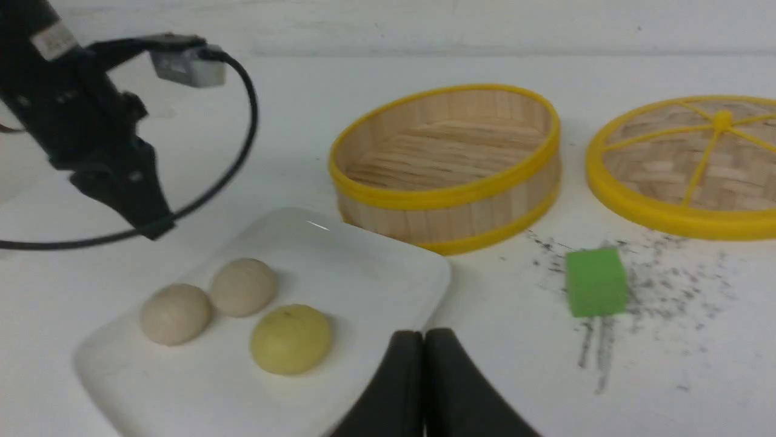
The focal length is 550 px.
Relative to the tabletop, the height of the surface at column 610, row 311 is zero centimetres.
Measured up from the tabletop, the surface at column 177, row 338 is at two centimetres.
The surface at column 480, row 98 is five centimetres above the tabletop.
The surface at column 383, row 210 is five centimetres above the tabletop.
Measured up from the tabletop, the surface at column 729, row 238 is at zero centimetres.
